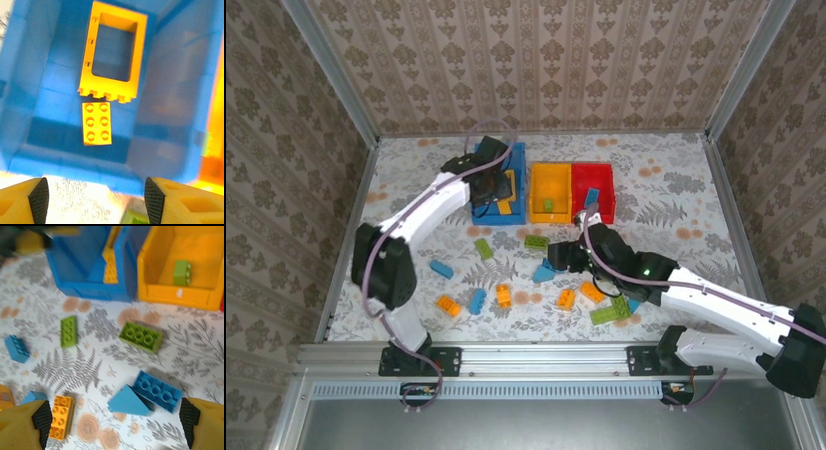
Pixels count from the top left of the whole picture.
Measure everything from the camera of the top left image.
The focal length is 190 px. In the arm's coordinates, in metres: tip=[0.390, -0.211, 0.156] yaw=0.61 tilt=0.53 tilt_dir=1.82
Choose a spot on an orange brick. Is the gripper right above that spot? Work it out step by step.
Orange brick: pixel (97, 123)
Where the gripper would land: (73, 150)
Offset right in the picture ≈ 0.025 m
Offset up in the picture ≈ 0.031 m
Picture right, in the arm's axes = (cos(yaw), sin(yaw)) = (cos(0.61), sin(0.61)) = (0.820, 0.573)
Picture up, in the arm's axes = (-sin(yaw), cos(yaw)) = (-0.573, 0.820)
Move = offset right * picture right + offset up * picture up = 0.025 * (0.820, 0.573) + 0.031 * (-0.573, 0.820) = (0.003, 0.040) m
Target = tip + move = (0.390, -0.211) + (0.003, 0.040) = (0.393, -0.171) m
Distance to move = sqrt(0.003^2 + 0.040^2) = 0.040 m
Lined up (within 0.02 m)? 0.040 >= 0.02, so no
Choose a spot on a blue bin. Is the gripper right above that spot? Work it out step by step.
Blue bin: pixel (18, 97)
Where the gripper would land: (73, 150)
Offset right in the picture ≈ -0.048 m
Offset up in the picture ≈ 0.052 m
Picture right, in the arm's axes = (cos(yaw), sin(yaw)) = (cos(0.61), sin(0.61)) = (0.820, 0.573)
Picture up, in the arm's axes = (-sin(yaw), cos(yaw)) = (-0.573, 0.820)
Move = offset right * picture right + offset up * picture up = -0.048 * (0.820, 0.573) + 0.052 * (-0.573, 0.820) = (-0.069, 0.015) m
Target = tip + move = (0.390, -0.211) + (-0.069, 0.015) = (0.321, -0.196) m
Distance to move = sqrt((-0.069)^2 + 0.015^2) = 0.071 m
Lined up (within 0.02 m)? 0.071 >= 0.02, so no
